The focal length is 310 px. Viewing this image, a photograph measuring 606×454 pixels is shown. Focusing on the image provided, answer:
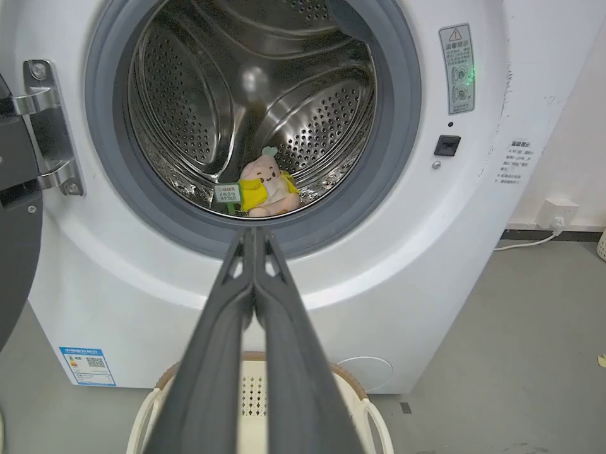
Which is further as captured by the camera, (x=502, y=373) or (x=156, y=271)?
(x=502, y=373)

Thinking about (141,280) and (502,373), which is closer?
(141,280)

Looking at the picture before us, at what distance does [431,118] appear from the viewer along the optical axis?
0.330m

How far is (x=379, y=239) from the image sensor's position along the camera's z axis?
40.8 centimetres

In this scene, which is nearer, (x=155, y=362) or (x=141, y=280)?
(x=141, y=280)

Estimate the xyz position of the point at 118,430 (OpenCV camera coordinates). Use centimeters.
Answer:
(-31.2, 34.8, 48.5)

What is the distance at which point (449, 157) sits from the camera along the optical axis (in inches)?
14.00

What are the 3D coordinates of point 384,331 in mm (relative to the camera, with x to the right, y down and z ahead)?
(117, 155, 478)

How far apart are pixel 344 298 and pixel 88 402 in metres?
0.498

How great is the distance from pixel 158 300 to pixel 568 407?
0.791 m

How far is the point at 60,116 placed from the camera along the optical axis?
27.5 cm

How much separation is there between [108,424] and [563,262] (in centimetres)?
128.9

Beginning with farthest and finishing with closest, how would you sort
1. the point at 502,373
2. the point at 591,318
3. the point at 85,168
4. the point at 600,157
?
the point at 600,157 > the point at 591,318 > the point at 502,373 > the point at 85,168

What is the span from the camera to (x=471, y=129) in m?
0.339

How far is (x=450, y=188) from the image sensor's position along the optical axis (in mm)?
375

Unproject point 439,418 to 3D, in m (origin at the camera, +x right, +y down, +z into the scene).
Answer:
(0.245, 0.348, 0.594)

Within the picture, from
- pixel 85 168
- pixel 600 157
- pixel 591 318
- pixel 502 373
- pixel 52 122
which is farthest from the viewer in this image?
pixel 600 157

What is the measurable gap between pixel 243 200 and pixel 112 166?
23.5 cm

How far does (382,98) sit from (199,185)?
11.97 inches

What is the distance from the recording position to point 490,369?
69.4cm

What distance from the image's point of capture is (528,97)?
309mm

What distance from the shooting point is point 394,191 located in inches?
14.75

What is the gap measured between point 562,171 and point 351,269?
0.961m
